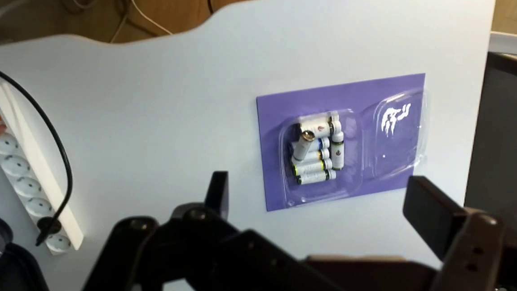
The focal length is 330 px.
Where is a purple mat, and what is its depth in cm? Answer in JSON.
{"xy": [272, 196], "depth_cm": 68.3}
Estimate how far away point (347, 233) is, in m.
0.765
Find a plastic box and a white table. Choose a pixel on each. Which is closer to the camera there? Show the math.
Plastic box: pixel (349, 180), depth ≈ 69.7 cm
White table: pixel (169, 119), depth ≈ 57.9 cm
Depths: 57.9 < 69.7
Closer to the camera: white table
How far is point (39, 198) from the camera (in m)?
0.573
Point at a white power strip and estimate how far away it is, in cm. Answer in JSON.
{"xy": [34, 178], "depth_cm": 55.5}
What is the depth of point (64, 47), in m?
0.507
